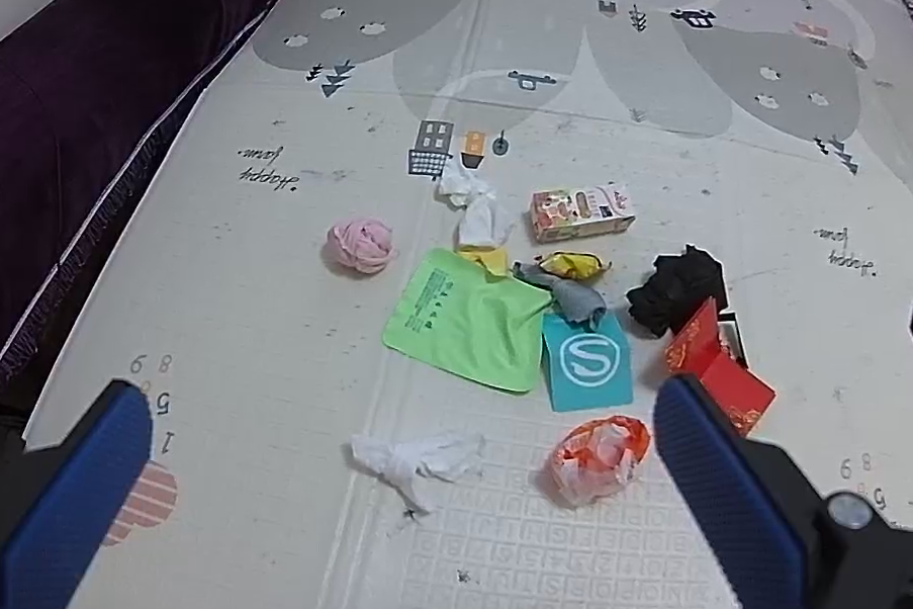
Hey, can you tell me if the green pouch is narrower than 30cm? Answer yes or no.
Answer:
yes
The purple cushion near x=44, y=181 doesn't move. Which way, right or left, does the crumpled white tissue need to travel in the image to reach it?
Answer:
left
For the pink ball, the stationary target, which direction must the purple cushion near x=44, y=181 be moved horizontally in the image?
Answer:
right
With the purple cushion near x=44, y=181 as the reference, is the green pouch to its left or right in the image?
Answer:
right
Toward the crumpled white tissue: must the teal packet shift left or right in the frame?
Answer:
left
